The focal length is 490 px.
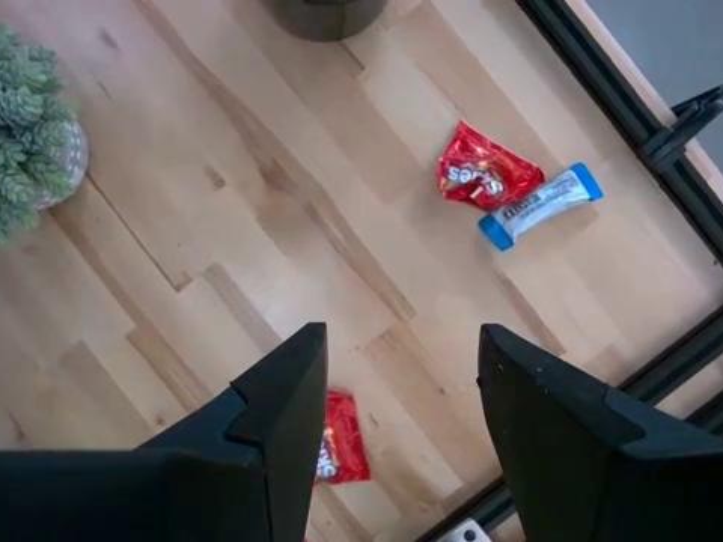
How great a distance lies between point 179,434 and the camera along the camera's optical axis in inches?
2.40

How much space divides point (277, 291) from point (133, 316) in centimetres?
12.2

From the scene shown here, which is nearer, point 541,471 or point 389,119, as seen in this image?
point 541,471

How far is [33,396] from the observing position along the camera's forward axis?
0.409m

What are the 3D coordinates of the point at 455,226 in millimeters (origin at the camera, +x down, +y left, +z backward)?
(-36, -75, -391)

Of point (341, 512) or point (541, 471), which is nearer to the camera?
point (541, 471)

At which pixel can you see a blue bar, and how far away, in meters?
[539,205], 0.368 meters

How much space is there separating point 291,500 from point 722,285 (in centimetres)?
43.0

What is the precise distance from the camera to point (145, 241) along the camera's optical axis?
0.402m

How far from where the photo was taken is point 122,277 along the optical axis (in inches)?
15.88

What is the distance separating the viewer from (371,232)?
394 millimetres

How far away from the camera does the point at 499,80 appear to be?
15.20 inches

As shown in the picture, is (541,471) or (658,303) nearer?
(541,471)

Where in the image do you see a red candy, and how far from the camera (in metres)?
[484, 166], 0.376 metres

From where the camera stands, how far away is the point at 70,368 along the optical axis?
0.407m

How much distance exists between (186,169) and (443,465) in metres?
0.319

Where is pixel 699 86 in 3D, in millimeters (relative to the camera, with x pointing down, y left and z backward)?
(-455, -834, -1180)

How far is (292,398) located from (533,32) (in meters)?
0.403

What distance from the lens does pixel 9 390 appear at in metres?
0.410
